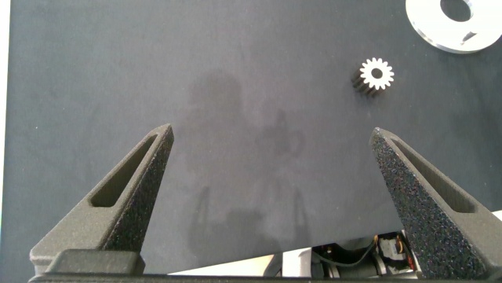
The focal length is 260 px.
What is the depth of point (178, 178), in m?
0.298
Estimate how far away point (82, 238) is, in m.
0.066
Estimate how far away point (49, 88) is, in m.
0.313
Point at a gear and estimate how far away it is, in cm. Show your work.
Pixel: (372, 78)
Opposite edges: (363, 92), (385, 61)
Size in pixels = √((385 − 363)² + (92 − 61)²) = 38 px
Actual size ≈ 4.5 cm
Distance from the camera = focal length × actual size / size in pixels = 260 × 4.5 / 38 = 30.8 cm
